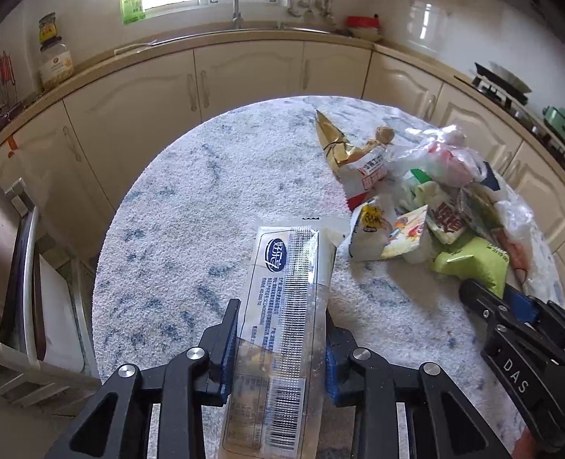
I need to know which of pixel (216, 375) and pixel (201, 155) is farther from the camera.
Looks like pixel (201, 155).
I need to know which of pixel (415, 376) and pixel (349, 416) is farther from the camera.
Looks like pixel (349, 416).
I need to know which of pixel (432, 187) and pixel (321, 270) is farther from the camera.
Looks like pixel (432, 187).
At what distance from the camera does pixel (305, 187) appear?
Pixel (305, 187) sits about 0.21 m away.
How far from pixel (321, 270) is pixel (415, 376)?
Roughly 0.06 m in a straight line.
